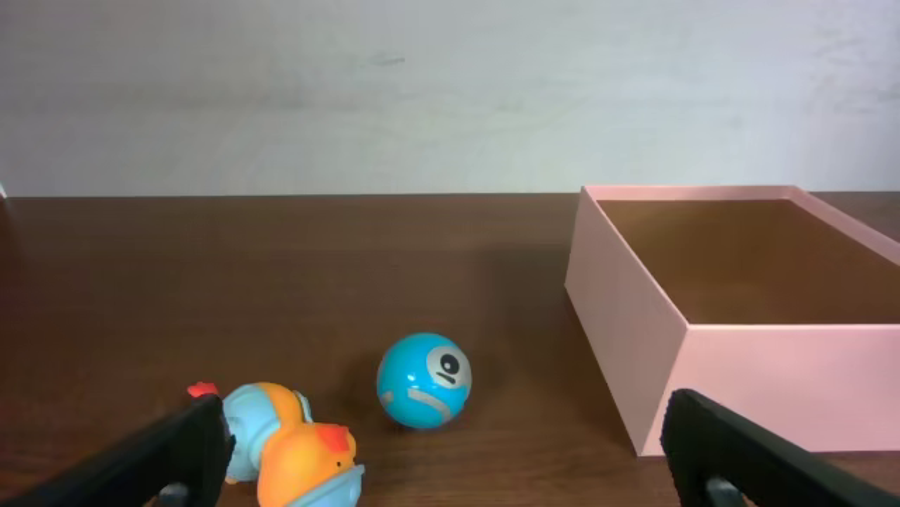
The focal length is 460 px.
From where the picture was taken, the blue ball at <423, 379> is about 25.9 cm away.
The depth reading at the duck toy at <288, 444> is 22.0 cm.
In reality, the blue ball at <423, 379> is 5.6 cm wide.
